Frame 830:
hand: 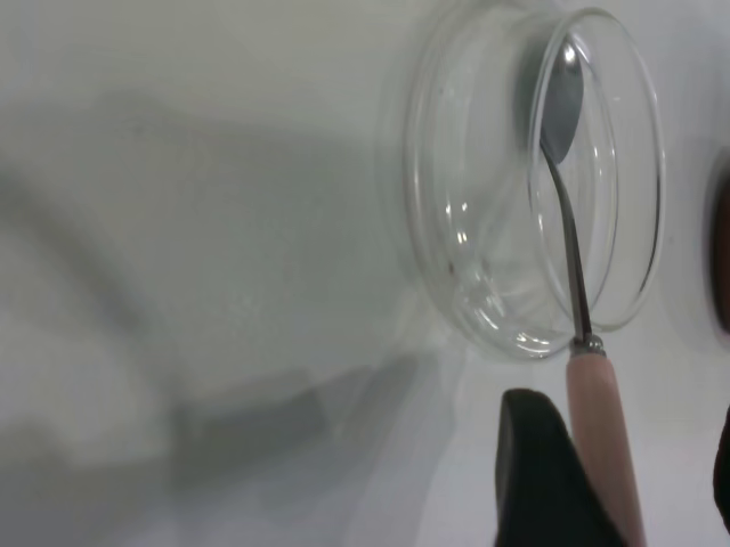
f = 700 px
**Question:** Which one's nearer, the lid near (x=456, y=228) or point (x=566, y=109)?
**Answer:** In the depth comparison of the lid near (x=456, y=228) and point (x=566, y=109), the closer one is the lid near (x=456, y=228).

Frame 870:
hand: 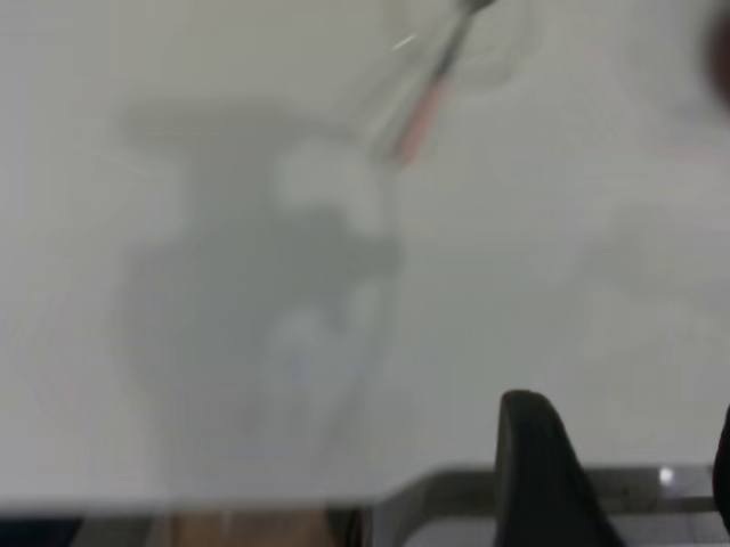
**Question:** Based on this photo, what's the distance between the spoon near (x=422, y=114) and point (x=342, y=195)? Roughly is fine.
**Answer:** The distance from the spoon near (x=422, y=114) to point (x=342, y=195) is 7 centimeters.

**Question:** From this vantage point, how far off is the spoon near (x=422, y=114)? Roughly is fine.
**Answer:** The range from the camera to the spoon near (x=422, y=114) is 43 centimeters.

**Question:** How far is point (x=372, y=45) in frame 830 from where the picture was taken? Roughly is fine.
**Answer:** The distance from the camera to point (x=372, y=45) in frame 830 is 14 centimeters.

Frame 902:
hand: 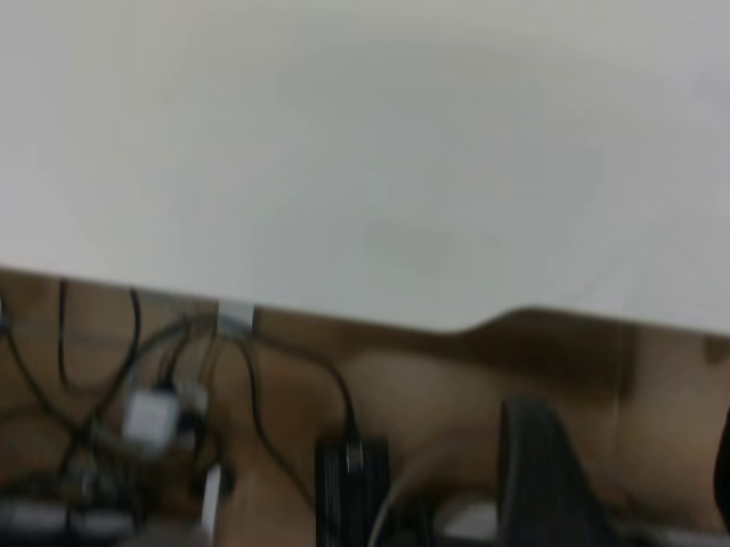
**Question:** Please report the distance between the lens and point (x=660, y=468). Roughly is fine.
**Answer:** The z-distance from the camera to point (x=660, y=468) is 119 centimeters.

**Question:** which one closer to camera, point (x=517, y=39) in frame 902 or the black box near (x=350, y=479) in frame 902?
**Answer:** Of point (x=517, y=39) in frame 902 and the black box near (x=350, y=479) in frame 902, the shallower in depth is point (x=517, y=39) in frame 902.

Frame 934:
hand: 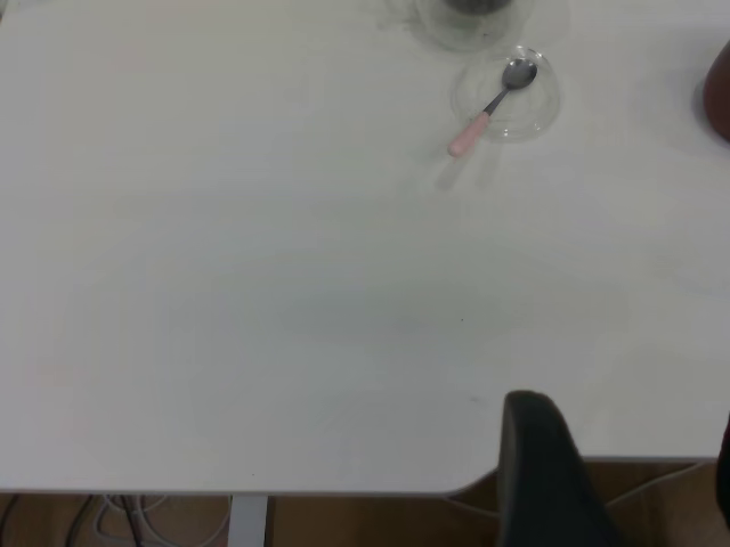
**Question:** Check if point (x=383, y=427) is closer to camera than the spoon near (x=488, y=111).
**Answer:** Yes.

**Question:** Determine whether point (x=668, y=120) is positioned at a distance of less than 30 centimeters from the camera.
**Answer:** No.

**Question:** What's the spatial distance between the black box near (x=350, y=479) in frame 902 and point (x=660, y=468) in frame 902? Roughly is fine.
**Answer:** Straight-line distance, the black box near (x=350, y=479) in frame 902 to point (x=660, y=468) in frame 902: 52 centimeters.

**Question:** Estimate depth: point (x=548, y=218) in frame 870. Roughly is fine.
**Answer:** The camera depth at point (x=548, y=218) in frame 870 is 45 centimeters.

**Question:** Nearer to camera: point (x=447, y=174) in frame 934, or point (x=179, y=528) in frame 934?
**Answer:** Out of point (x=447, y=174) in frame 934 and point (x=179, y=528) in frame 934, closest to the camera is point (x=447, y=174) in frame 934.

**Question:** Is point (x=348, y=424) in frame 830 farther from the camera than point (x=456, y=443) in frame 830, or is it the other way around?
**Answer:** Of point (x=348, y=424) in frame 830 and point (x=456, y=443) in frame 830, the one with the larger depth is point (x=456, y=443) in frame 830.

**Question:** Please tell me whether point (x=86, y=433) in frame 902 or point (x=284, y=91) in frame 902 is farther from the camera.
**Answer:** As for point (x=86, y=433) in frame 902 and point (x=284, y=91) in frame 902, the farther away is point (x=86, y=433) in frame 902.

